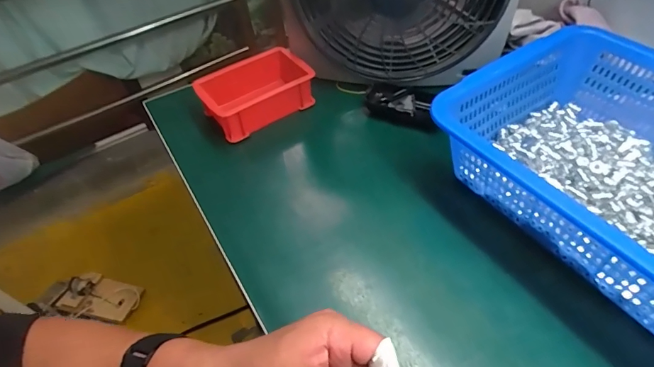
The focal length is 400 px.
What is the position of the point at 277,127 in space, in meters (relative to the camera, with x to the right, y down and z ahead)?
(-0.070, -0.080, 0.573)

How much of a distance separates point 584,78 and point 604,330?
0.986 ft

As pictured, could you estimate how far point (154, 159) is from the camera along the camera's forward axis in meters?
1.48

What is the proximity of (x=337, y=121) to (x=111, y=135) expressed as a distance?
129.4 centimetres

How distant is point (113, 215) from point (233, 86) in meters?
1.31

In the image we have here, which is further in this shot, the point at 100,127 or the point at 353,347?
the point at 100,127

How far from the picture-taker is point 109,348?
31.8cm

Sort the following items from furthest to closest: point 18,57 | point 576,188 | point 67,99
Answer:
point 67,99 → point 18,57 → point 576,188

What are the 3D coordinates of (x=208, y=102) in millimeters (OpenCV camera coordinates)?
(-158, -109, 537)

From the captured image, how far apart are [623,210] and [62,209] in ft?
5.78

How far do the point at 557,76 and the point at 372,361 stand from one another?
43.4 centimetres

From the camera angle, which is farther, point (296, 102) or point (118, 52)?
point (118, 52)

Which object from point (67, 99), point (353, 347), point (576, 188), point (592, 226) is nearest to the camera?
point (353, 347)

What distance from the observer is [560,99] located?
0.52 m

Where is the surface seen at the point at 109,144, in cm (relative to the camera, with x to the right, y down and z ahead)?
(-84.1, -15.2, 155.4)

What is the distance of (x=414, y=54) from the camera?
575 millimetres

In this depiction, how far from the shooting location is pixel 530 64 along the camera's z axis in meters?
0.47

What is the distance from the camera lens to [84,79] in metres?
1.44

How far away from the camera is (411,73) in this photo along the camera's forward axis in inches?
23.57

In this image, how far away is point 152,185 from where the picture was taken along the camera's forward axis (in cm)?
166.1

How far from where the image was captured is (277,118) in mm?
575

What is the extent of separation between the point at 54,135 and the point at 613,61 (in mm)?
1692

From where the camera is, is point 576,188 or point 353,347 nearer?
point 353,347
